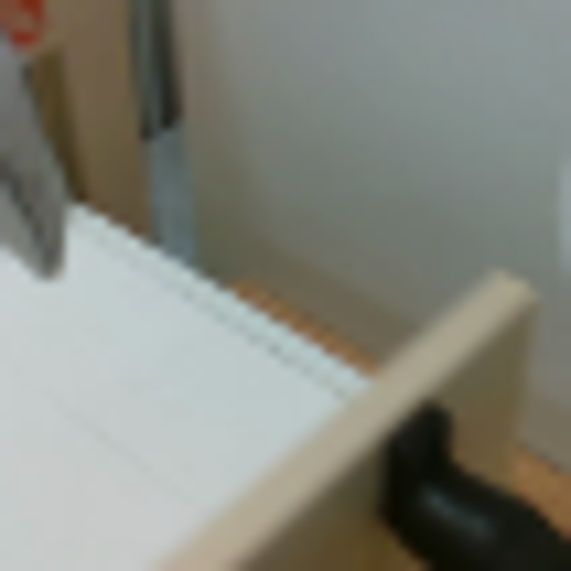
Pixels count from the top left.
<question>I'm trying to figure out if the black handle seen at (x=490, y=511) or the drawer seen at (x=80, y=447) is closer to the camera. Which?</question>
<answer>The black handle</answer>
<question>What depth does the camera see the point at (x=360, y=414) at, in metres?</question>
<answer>Roughly 0.335 m</answer>
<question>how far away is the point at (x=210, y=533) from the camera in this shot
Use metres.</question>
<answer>Roughly 0.307 m</answer>
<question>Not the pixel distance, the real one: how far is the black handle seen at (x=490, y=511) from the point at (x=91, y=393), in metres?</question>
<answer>Roughly 0.171 m</answer>
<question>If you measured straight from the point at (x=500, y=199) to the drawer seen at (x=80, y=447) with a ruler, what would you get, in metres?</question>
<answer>Roughly 0.207 m</answer>
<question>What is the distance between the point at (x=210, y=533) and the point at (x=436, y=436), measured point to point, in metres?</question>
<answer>Roughly 0.074 m</answer>
